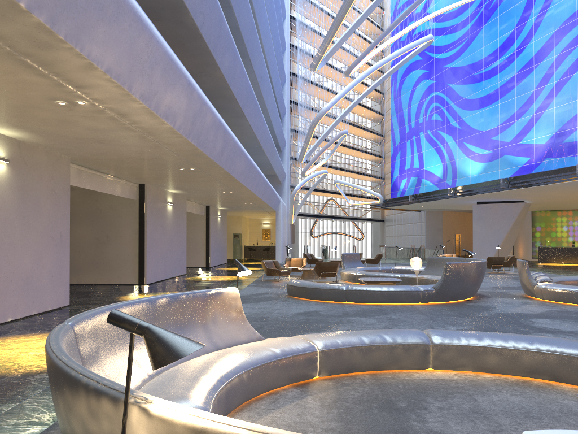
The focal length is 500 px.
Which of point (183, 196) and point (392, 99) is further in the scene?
point (392, 99)

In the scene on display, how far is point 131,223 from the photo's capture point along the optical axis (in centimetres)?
1706

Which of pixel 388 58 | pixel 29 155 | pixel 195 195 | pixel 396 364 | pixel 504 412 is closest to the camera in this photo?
pixel 504 412

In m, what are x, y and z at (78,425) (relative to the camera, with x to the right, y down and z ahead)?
(-0.84, 0.76, 1.99)

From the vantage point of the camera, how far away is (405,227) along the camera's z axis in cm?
5262

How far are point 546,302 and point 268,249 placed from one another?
28.0 meters

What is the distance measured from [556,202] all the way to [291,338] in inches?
1276

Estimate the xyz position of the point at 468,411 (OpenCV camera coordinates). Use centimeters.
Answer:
(159, 157, 443)

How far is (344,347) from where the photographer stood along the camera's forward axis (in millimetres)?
5484

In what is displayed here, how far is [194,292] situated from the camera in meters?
5.14

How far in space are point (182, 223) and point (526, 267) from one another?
549 inches

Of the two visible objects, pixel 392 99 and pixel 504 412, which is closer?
pixel 504 412

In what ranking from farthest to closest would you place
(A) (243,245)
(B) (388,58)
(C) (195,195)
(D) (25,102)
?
(A) (243,245) > (B) (388,58) > (C) (195,195) > (D) (25,102)

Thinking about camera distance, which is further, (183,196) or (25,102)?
(183,196)

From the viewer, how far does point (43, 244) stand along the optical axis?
10.5 meters

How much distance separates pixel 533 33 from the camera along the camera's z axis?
2622 cm

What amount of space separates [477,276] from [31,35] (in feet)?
35.6

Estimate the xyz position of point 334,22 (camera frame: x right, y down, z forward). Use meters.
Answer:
(1.59, -7.42, 17.54)

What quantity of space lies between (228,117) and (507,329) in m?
15.7

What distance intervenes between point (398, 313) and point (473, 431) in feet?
21.1

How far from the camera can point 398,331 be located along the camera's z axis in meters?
5.97

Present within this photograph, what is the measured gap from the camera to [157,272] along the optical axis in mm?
18252

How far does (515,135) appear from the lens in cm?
2756
